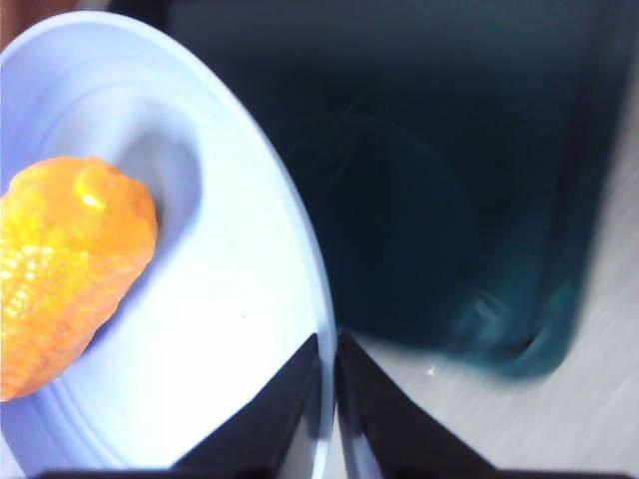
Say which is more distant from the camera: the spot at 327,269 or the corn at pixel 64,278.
the spot at 327,269
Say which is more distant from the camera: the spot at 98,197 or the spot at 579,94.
the spot at 579,94
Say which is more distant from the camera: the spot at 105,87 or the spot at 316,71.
the spot at 316,71
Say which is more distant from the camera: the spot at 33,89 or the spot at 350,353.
the spot at 33,89
